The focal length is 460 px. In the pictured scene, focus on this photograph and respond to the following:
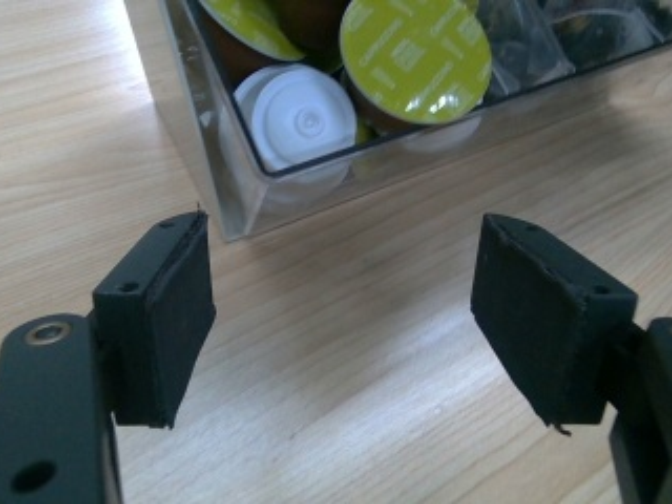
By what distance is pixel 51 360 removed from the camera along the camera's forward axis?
2.50 inches

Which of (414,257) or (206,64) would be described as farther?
(414,257)

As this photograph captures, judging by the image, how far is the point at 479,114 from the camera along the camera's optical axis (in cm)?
15.9

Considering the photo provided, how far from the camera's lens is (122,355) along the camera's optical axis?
0.073 m

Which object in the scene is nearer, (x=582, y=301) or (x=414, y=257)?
(x=582, y=301)

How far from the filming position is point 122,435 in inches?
6.22

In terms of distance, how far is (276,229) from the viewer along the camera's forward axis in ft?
0.717

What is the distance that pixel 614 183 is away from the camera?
0.251m

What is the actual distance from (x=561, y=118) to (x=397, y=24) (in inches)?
6.59

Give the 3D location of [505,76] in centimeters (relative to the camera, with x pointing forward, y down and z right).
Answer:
(20.6, -7.8, 7.5)

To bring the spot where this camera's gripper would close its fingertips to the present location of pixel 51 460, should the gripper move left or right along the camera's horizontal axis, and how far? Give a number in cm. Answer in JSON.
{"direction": "left", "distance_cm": 3.1}

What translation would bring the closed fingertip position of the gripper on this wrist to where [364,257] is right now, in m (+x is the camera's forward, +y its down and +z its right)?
(0.104, 0.007, 0.013)

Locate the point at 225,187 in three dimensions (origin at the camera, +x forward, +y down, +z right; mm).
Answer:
(191, -27, -47)

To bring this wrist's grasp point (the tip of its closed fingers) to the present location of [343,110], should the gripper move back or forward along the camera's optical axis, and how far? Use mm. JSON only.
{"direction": "forward", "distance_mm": 50}

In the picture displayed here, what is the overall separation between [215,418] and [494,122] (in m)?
0.171

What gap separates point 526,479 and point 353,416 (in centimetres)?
6.2

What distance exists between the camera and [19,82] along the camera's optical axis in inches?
10.91

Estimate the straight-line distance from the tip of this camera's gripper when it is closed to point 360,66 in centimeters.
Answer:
6.6

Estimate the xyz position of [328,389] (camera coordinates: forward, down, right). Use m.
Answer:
(0.174, 0.052, -0.003)

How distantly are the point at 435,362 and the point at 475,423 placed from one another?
0.026m

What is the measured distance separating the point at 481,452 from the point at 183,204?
0.170 meters

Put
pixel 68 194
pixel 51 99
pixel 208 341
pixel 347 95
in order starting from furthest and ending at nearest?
1. pixel 51 99
2. pixel 68 194
3. pixel 208 341
4. pixel 347 95

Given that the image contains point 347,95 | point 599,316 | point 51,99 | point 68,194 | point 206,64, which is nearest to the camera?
point 599,316

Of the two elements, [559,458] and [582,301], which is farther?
[559,458]

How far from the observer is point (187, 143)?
0.677 feet

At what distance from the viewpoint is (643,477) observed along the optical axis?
64mm

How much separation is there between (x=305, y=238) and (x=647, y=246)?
165mm
